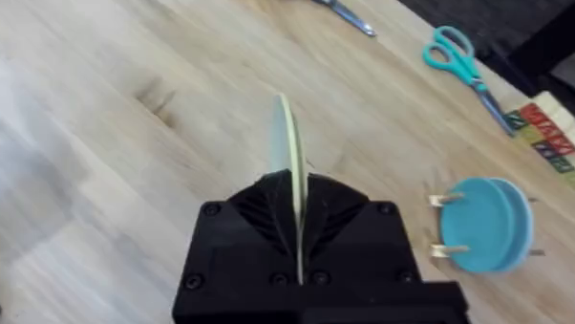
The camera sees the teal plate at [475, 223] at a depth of 16.7in.
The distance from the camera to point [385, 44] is 21.9in.
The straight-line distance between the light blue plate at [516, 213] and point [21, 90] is 25.9in.
